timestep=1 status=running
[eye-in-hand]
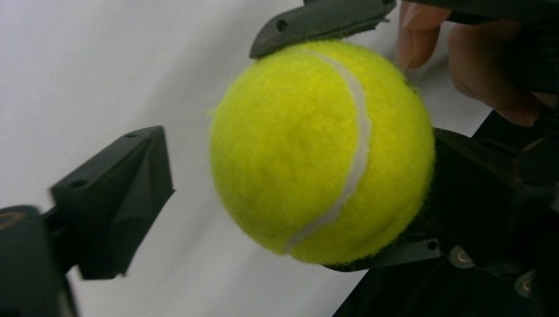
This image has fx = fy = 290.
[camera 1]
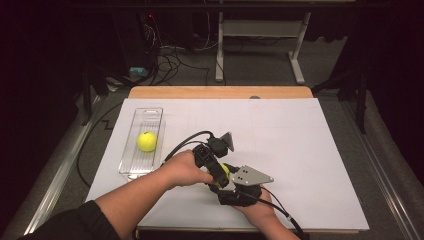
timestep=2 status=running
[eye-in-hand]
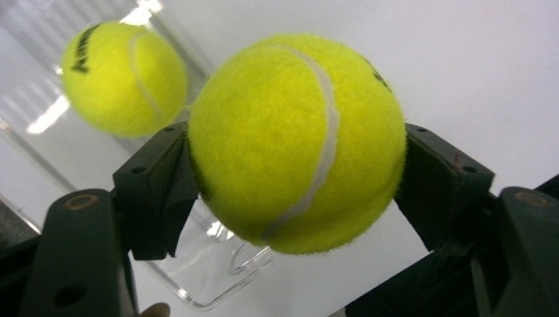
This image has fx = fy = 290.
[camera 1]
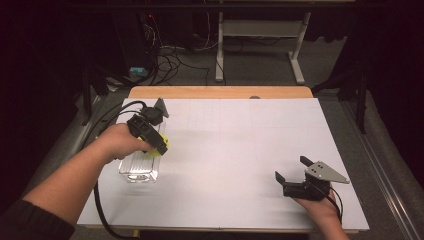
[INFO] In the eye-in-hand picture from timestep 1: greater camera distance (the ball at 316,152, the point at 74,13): point at 74,13
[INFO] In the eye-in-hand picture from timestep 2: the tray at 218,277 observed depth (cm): 25
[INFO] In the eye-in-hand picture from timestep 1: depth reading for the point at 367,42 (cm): 17
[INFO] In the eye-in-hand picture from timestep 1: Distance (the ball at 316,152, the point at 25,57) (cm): 16
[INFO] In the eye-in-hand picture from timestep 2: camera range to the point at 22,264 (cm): 6
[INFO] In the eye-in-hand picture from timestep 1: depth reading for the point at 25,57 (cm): 14
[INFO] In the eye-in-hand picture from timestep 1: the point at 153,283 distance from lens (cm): 18
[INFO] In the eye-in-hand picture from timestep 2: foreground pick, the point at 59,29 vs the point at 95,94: point at 95,94
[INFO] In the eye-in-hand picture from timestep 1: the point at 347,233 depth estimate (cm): 8
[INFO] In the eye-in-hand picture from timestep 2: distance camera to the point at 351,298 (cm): 27
